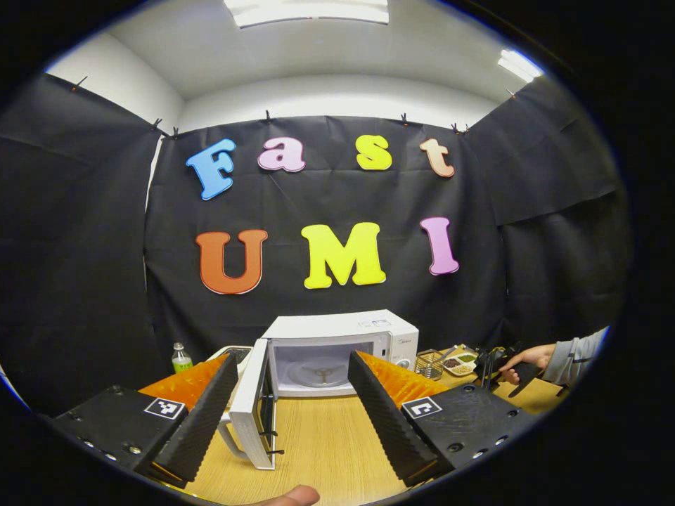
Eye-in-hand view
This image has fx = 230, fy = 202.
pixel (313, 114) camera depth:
113 cm.
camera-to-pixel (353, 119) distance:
105 cm.
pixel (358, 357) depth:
14 cm.
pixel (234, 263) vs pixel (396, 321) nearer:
Pixel (396, 321).
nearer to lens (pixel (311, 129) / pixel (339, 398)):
Pixel (339, 398).
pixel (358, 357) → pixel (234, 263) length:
84 cm.
